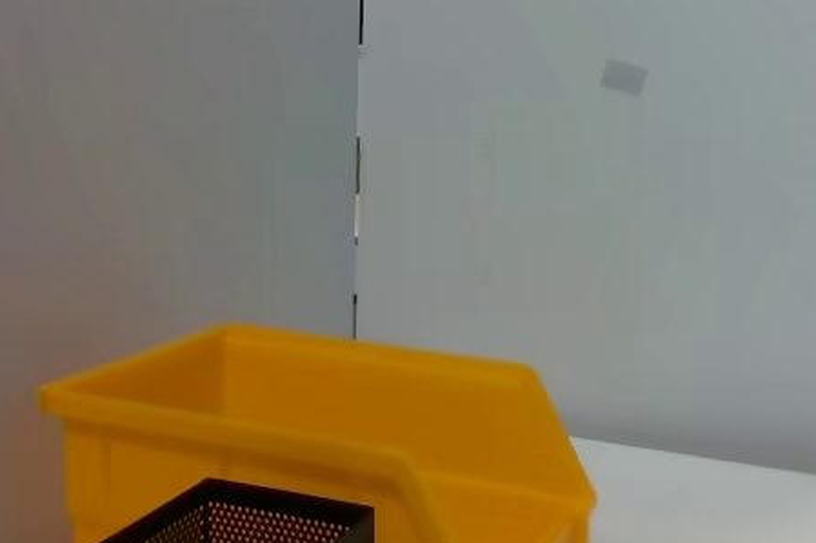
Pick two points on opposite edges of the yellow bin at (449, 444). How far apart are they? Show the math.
Physical span ≈ 23.7 cm
Edge pixels: (67, 474), (585, 477)
Span in the image = √((585 - 67)² + (477 - 474)²) = 518 px
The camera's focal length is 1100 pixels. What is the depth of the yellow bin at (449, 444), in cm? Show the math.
Distance from the camera = focal length · physical span / span in the image = 1100 · 23.7 / 518 = 50.3 cm
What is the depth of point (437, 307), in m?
0.83
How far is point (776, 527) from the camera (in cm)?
64.7
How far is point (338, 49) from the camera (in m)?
0.80
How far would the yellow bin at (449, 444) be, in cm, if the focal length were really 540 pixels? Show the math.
Distance from the camera = focal length · physical span / span in the image = 540 · 23.7 / 518 = 24.7 cm
